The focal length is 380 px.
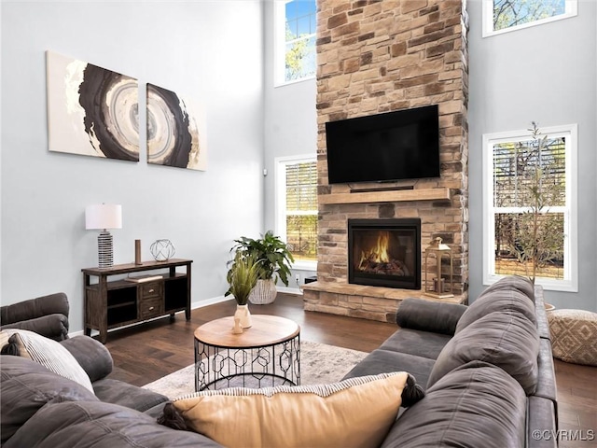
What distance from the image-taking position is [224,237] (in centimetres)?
575

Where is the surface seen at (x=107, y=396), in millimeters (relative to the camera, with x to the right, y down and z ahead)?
(-845, 762, 1702)

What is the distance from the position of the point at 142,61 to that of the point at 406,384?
4.76 metres

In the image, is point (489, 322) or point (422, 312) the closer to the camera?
point (489, 322)

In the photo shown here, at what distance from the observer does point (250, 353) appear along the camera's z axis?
347cm

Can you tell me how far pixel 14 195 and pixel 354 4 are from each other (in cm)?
445

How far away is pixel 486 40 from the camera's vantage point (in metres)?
4.66

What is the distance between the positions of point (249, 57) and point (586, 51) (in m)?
4.46

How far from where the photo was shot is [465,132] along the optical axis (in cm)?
455

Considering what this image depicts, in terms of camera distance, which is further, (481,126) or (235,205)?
(235,205)

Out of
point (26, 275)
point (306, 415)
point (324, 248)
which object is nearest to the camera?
point (306, 415)

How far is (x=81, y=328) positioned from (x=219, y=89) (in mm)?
3632

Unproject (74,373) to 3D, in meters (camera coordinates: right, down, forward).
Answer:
(-0.85, 0.57, 1.45)

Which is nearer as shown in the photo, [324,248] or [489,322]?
[489,322]

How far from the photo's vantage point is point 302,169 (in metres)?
6.25

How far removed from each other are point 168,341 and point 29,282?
1381mm

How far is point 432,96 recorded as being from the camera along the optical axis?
14.9ft

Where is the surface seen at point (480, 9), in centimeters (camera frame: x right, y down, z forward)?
(223, -261, 470)

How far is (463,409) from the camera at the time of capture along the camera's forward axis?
0.82 meters

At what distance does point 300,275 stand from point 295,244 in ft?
1.77

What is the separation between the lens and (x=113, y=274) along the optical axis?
3.85 metres

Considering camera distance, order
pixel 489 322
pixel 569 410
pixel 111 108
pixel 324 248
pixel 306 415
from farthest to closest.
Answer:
1. pixel 324 248
2. pixel 111 108
3. pixel 569 410
4. pixel 489 322
5. pixel 306 415

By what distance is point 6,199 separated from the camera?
3.40m
